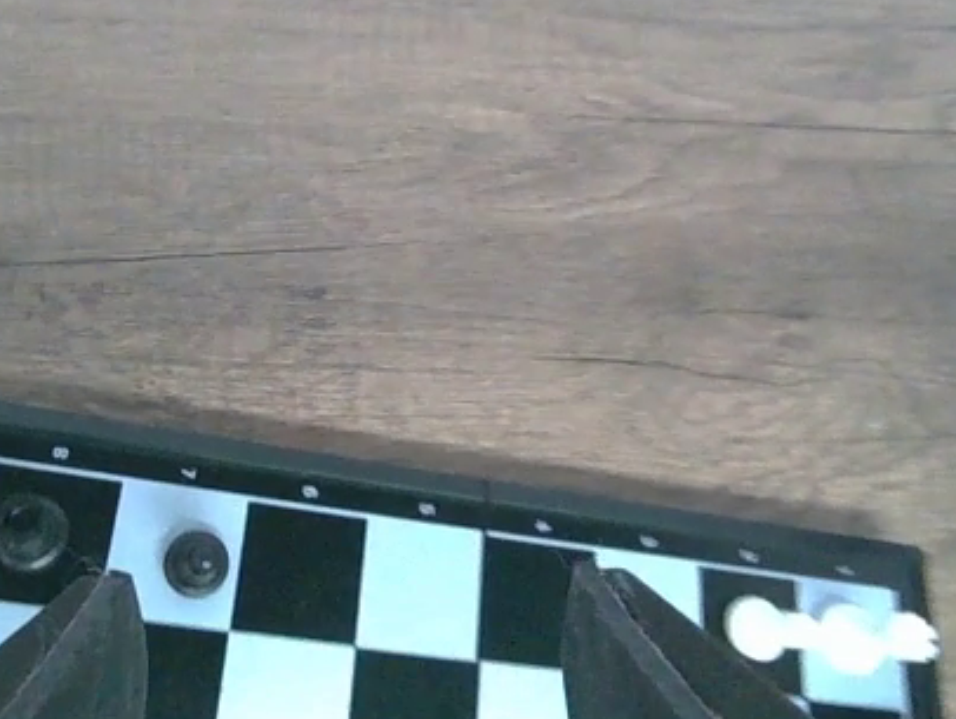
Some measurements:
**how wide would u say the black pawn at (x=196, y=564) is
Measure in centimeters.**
1.5 cm

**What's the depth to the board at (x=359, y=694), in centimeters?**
22.5 cm

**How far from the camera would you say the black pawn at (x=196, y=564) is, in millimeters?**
223 mm

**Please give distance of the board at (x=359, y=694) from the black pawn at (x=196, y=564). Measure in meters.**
0.051 m

